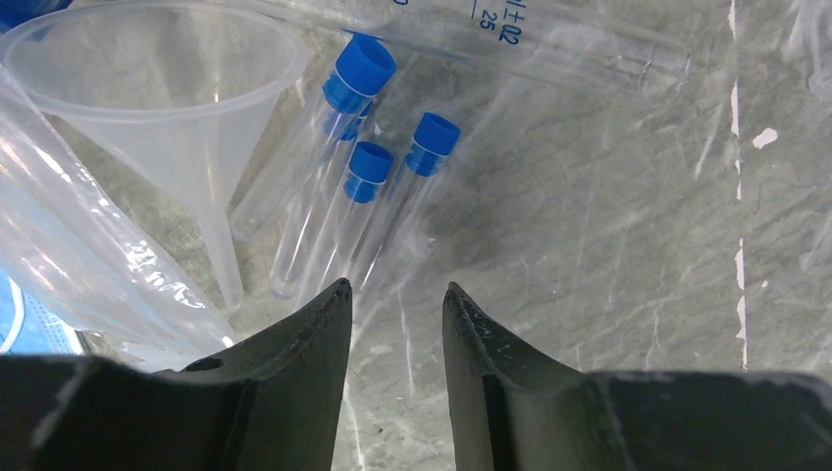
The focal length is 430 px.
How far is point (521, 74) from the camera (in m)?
0.128
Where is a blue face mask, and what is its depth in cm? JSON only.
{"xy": [35, 334], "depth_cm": 17.7}
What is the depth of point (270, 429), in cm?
6.4
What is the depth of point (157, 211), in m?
0.151
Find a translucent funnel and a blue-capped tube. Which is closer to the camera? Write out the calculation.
Translucent funnel: at (163, 74), depth ≈ 12.9 cm
Blue-capped tube: at (365, 64), depth ≈ 10.0 cm
Comparison: 10.0 < 12.9
Answer: blue-capped tube
